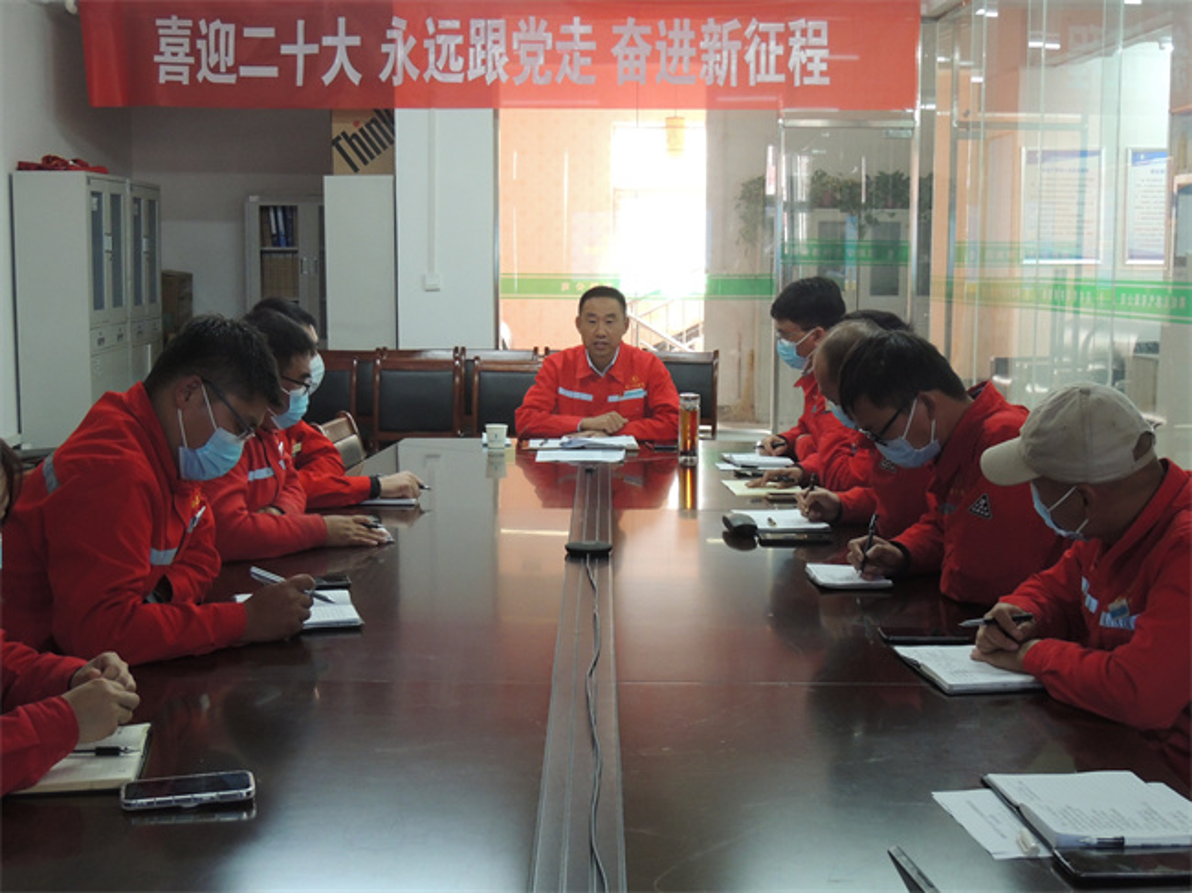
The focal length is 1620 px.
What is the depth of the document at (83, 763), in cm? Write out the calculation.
Edges: (11, 793), (150, 726)
True span across the line of sight: about 20.3 cm
Span in pixels = sqrt((150 - 11)^2 + (793 - 726)^2) = 154 px
Depth = focal length * true span / span in pixels = 1620 * 20.3 / 154 = 213.5 cm
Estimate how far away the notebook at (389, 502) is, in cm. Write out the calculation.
Edges: (359, 503), (419, 503)
True span across the line of sight: about 16.8 cm
Span in pixels = 419 - 359 = 60 px
Depth = focal length * true span / span in pixels = 1620 * 16.8 / 60 = 453.6 cm
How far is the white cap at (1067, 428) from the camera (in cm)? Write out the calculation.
Edges: (980, 458), (1155, 454)
True span across the line of sight: about 28.2 cm
Span in pixels = sqrt((1155 - 980)^2 + (458 - 454)^2) = 175 px
Depth = focal length * true span / span in pixels = 1620 * 28.2 / 175 = 261.1 cm
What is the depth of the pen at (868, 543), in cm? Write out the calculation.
Edges: (875, 514), (861, 573)
True span across the line of sight: about 12.7 cm
Span in pixels = sqrt((875 - 861)^2 + (573 - 514)^2) = 61 px
Depth = focal length * true span / span in pixels = 1620 * 12.7 / 61 = 337.3 cm
